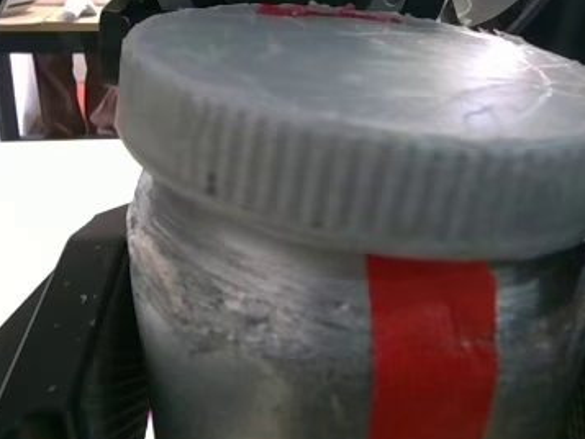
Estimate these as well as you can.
Operator: What's the depth to the jar seen at <361, 420>?
Robot: 0.059m
Operator: What's the depth to the point at <549, 279>?
Robot: 0.060m
Operator: What's the depth to the point at <115, 351>?
Robot: 0.068m
Operator: What's the depth to the point at <313, 320>?
Robot: 0.057m
Operator: What's the depth to the point at <449, 354>?
Robot: 0.058m
Operator: What's the depth to the point at <385, 246>?
Robot: 0.054m
